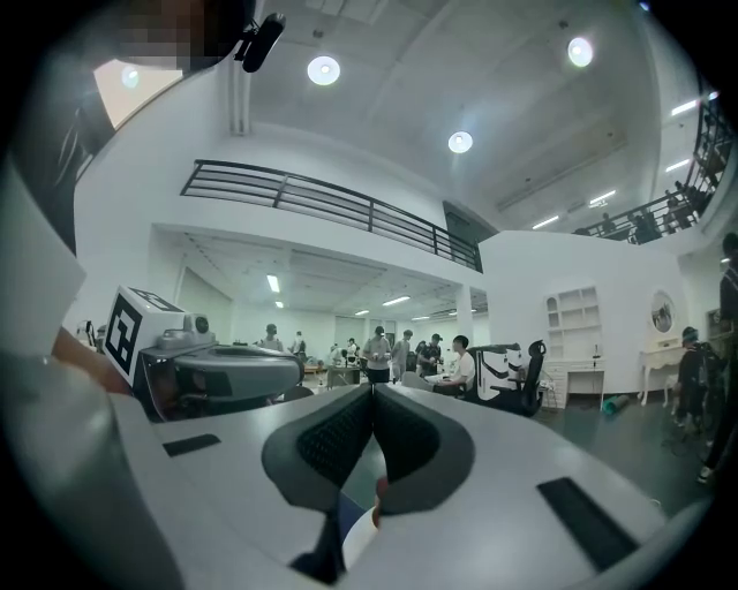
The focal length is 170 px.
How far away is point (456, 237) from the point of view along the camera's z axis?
4.685 meters

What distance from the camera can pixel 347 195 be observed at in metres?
3.454

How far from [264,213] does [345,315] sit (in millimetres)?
5992

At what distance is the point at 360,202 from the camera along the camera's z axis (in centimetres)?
355.8

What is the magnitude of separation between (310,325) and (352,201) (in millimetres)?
5646

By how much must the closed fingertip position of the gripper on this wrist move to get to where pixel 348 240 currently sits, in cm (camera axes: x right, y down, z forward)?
(-37.6, -104.7, 286.5)

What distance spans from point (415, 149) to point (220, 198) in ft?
16.619

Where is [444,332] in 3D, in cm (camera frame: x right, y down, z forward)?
(349.1, 169.9, 777.6)

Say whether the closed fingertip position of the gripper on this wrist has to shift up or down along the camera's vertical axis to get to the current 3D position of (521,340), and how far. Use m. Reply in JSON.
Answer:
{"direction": "down", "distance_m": 1.002}

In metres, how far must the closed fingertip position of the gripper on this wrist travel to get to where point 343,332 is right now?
8.009

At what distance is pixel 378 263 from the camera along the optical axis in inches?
128.34

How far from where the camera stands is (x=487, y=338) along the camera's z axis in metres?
6.846

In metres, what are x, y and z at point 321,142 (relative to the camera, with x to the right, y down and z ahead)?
(-1.227, -3.837, 3.405)

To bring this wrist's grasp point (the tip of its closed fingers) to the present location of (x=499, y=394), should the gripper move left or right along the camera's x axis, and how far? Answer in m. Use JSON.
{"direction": "right", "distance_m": 2.012}

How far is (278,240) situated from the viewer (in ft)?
8.439

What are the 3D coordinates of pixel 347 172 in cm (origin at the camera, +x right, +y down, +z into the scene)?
(-54.9, -298.5, 364.3)

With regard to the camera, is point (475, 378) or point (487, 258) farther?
point (487, 258)

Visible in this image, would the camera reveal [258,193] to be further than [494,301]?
No

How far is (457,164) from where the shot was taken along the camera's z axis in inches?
183.37

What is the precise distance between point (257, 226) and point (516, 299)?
18.811ft

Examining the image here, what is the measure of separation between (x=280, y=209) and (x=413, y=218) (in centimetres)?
296.9

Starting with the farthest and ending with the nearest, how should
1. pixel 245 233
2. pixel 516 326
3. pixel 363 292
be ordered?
1. pixel 363 292
2. pixel 516 326
3. pixel 245 233

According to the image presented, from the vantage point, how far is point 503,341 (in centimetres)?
378.4

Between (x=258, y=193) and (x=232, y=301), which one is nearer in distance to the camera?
(x=258, y=193)

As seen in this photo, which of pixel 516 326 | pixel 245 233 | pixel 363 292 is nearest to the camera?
pixel 245 233

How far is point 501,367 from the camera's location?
2667 millimetres

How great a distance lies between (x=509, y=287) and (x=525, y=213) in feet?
18.359
